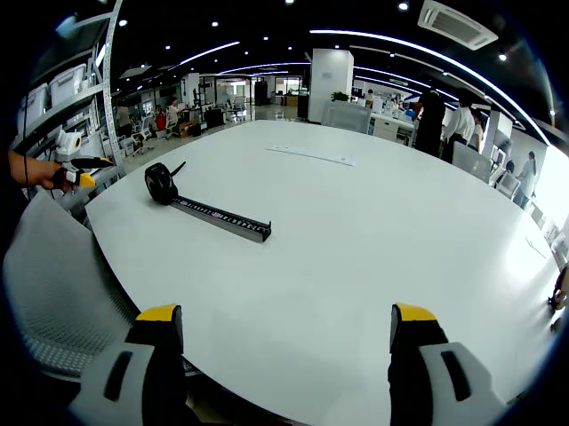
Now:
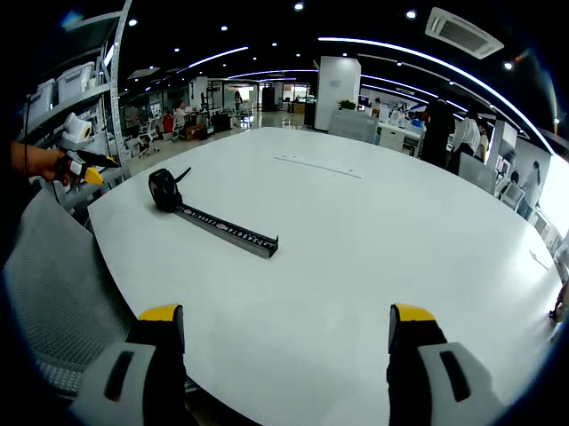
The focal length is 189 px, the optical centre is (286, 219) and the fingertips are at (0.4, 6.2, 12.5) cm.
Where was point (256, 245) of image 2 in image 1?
[250, 230]
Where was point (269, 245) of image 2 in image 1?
[262, 229]
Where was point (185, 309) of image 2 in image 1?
[183, 308]
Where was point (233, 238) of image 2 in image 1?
[227, 225]
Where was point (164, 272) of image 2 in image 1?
[161, 262]
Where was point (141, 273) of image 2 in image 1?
[140, 265]
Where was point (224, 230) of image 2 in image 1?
[219, 218]
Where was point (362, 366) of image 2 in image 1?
[364, 363]
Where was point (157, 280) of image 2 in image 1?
[156, 270]
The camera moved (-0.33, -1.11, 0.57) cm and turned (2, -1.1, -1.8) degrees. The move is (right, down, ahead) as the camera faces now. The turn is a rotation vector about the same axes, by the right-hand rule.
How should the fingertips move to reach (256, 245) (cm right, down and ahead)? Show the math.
Same point in image 1: (250, 230)
Lens distortion: small
Corrected for the turn = (250, 230) rotated by (-2, 1.1, 1.8) degrees = (253, 236)
Shift in y = 236 − 245 = -9 px, too small to triangulate
Depth by eye ≈ 26.7 cm
Right of the camera ≈ -4.4 cm
Down from the camera ≈ 3.8 cm
Offset = (right, down, depth) − fingertips = (-4.4, 3.8, 26.7) − (0.4, 6.2, 12.5) = (-4.8, -2.4, 14.2) cm
Between the fingers? no
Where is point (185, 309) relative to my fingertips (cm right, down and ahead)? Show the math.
Same point in image 1: (183, 308)
Lens distortion: too large to triangulate
Depth by eye ≈ 18.7 cm
Right of the camera ≈ -12.4 cm
Down from the camera ≈ 11.0 cm
Offset = (right, down, depth) − fingertips = (-12.4, 11.0, 18.7) − (0.4, 6.2, 12.5) = (-12.8, 4.8, 6.2) cm
Between the fingers? no
